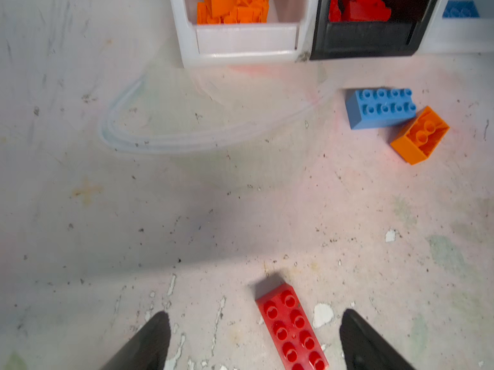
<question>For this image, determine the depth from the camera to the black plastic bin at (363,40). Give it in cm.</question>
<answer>about 21.2 centimeters</answer>
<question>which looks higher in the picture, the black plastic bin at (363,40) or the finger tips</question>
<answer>the black plastic bin at (363,40)</answer>
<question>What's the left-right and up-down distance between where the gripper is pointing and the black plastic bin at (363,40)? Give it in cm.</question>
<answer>10.7 centimeters right, 11.8 centimeters up</answer>
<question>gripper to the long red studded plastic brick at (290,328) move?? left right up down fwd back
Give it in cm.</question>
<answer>2.8 centimeters right, 7.6 centimeters down, 4.2 centimeters forward</answer>
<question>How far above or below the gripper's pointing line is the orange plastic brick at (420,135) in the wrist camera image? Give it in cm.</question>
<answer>3.6 centimeters up</answer>
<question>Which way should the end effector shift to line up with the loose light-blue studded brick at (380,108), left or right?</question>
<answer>right</answer>
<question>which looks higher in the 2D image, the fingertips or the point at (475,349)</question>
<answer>the fingertips</answer>
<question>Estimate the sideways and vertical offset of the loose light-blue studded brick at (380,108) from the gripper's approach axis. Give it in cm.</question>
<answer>12.6 centimeters right, 6.1 centimeters up</answer>
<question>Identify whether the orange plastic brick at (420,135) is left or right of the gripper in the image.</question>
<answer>right</answer>
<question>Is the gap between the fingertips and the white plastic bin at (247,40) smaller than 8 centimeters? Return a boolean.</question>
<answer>false</answer>
